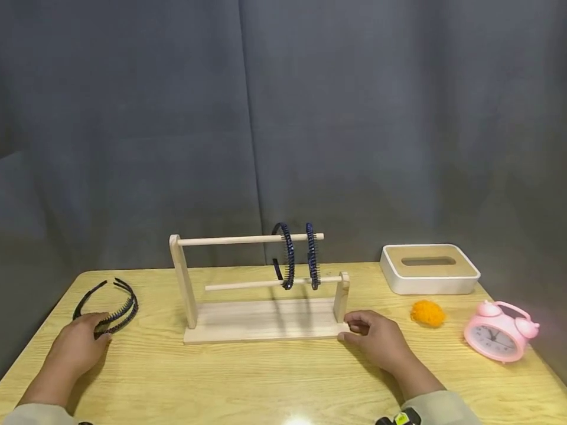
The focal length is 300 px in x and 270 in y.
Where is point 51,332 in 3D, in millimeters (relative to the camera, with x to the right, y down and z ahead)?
(-492, 281, 587)

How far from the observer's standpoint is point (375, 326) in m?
0.55

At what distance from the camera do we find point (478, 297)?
27.53 inches

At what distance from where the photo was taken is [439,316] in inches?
24.41

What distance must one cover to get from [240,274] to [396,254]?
38.4 cm

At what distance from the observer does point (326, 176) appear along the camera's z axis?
2.066 feet

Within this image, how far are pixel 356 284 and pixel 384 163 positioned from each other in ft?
1.06

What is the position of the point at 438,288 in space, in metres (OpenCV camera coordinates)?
(0.338, 0.183, 0.682)

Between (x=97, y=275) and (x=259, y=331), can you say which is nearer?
(x=259, y=331)

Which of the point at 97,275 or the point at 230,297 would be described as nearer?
the point at 230,297

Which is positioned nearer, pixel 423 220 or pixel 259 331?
pixel 259 331

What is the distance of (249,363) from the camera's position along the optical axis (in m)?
0.55

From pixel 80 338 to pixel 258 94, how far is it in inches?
22.32

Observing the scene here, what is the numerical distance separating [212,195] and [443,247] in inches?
21.79

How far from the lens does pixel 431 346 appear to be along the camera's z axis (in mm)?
589

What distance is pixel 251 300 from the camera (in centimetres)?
67.4

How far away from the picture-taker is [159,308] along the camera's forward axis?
0.65 metres

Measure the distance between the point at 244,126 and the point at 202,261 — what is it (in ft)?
1.33

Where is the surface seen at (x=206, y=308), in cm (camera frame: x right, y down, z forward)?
(-17.1, 23.3, 64.2)

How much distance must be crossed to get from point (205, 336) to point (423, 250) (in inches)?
21.08

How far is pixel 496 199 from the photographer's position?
0.62m
